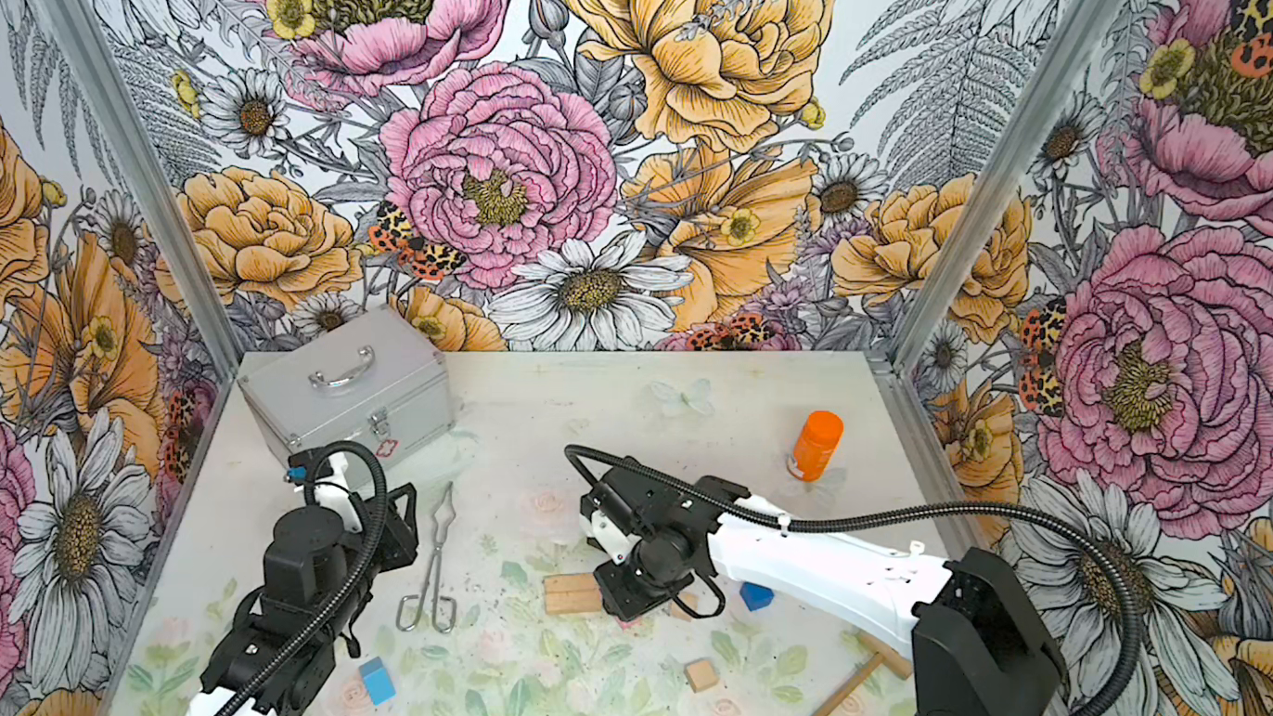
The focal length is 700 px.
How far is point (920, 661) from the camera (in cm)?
47.0
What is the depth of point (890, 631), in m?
0.50
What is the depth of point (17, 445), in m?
0.76
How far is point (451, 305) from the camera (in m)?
1.19
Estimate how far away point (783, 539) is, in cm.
56.7
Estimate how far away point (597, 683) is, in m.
0.88
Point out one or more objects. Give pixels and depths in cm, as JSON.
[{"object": "metal tongs", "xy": [443, 605], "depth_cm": 93.2}, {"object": "orange plastic bottle", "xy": [823, 431], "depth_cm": 101.5}, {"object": "thin wood stick", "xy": [836, 697], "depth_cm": 85.9}]
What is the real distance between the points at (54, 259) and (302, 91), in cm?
36.1
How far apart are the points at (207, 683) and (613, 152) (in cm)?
81.3
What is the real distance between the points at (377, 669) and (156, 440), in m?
0.49
